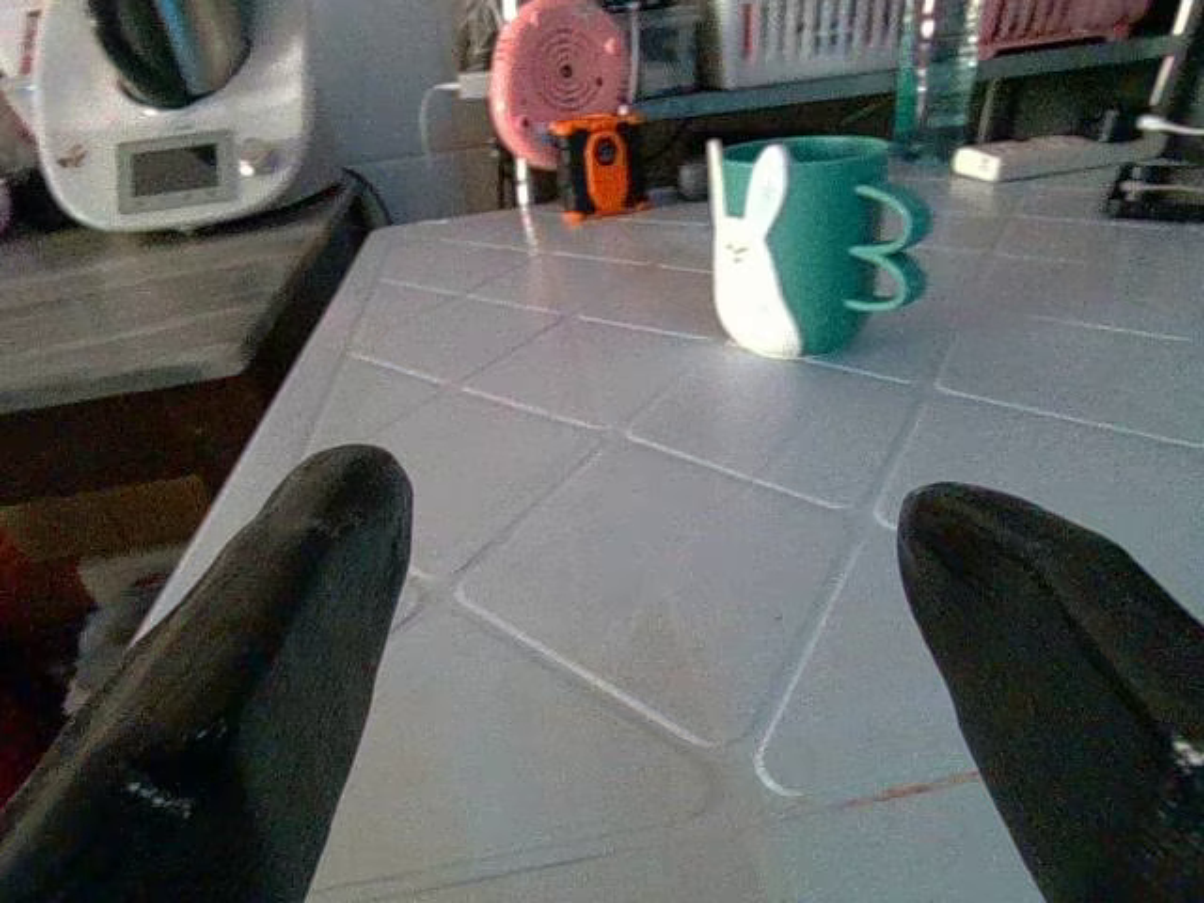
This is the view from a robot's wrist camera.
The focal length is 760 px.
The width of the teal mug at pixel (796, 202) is 9 cm.
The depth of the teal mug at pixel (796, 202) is 31 cm.
